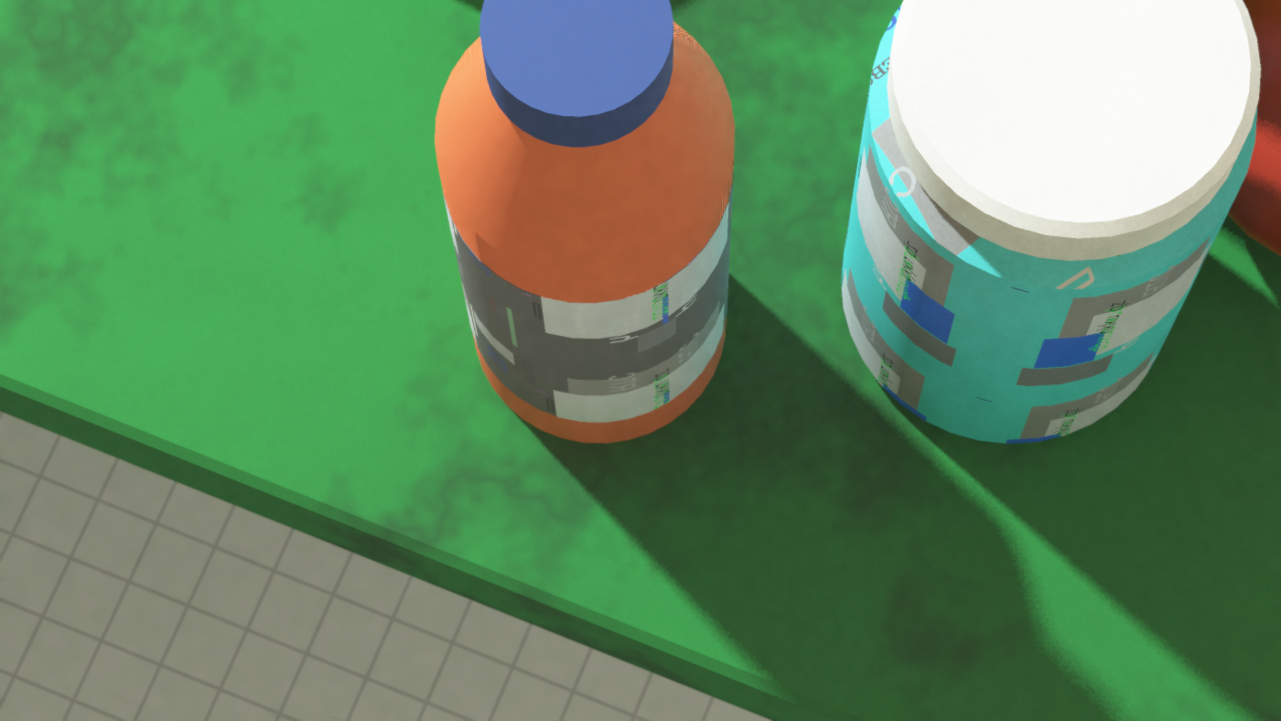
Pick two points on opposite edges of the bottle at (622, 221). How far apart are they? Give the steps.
Real size ≈ 4.9 cm
Endpoints: (449, 221), (730, 221)
Size in the image = 730 - 449 = 281 px
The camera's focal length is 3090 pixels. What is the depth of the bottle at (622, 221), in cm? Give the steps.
Depth = focal length · real size / size in the image = 3090 · 4.9 / 281 = 53.9 cm
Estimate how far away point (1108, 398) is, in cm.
59.2
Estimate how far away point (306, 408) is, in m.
0.615
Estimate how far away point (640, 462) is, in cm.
61.1
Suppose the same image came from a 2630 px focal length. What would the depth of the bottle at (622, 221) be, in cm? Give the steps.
Depth = focal length · real size / size in the image = 2630 · 4.9 / 281 = 45.9 cm
